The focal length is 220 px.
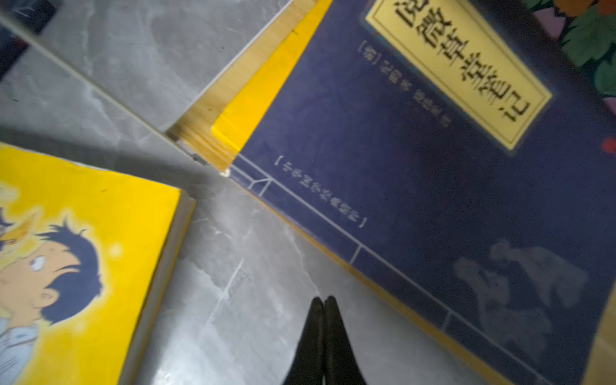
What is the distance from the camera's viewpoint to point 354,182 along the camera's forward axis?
9.1 centimetres

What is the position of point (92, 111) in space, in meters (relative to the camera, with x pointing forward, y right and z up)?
(0.150, -0.159, 0.048)

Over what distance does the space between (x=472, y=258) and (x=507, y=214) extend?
0.03 meters

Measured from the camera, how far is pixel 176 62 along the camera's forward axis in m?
0.17

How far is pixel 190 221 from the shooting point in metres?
0.14

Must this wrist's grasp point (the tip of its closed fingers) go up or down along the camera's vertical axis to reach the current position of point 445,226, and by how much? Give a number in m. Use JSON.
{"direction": "up", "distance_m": 0.034}

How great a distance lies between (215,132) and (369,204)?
8.3cm

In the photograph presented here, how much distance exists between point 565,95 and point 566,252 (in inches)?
2.67

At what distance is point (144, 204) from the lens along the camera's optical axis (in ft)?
0.39

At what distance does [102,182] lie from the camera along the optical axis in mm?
122

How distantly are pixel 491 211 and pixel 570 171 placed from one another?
45 millimetres

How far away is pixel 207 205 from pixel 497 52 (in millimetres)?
179

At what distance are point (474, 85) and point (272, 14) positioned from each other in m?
0.17

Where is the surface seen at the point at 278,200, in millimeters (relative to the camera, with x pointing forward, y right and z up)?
(88, -18, -5)

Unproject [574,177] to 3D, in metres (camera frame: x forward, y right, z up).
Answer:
(0.101, 0.118, 0.003)

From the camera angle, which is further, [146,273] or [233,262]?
[233,262]

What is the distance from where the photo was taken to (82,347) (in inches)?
4.27

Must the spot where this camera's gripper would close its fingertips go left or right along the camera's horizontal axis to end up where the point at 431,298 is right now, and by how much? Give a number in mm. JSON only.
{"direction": "right", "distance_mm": 46}

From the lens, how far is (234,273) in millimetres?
141

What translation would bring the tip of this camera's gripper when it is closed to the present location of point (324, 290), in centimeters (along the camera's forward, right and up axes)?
(5.3, 0.3, -1.6)

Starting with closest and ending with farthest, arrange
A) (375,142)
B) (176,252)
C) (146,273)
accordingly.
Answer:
(375,142)
(146,273)
(176,252)

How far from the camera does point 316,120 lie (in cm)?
9.3

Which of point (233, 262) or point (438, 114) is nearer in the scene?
point (438, 114)

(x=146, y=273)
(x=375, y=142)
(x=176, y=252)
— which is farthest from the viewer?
(x=176, y=252)

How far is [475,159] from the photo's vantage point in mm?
95

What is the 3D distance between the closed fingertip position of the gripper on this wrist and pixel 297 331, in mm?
61
